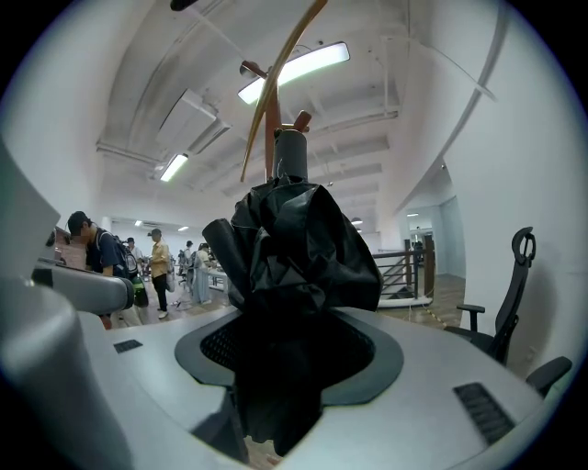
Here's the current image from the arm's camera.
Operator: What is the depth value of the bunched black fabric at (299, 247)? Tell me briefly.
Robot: Depth: 0.09 m.
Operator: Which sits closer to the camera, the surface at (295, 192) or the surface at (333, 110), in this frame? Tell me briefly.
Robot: The surface at (295, 192).
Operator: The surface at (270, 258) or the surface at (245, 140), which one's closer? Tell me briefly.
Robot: That would be the surface at (270, 258).
